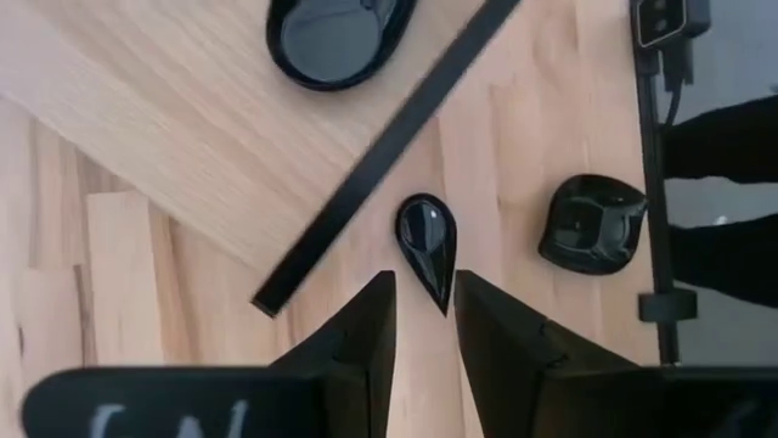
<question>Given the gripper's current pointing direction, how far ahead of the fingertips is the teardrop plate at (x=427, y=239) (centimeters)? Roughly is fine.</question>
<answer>Around 20 cm to go.</answer>
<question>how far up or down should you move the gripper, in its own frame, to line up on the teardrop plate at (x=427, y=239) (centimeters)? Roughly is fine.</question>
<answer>Move the gripper 7 cm down.</answer>
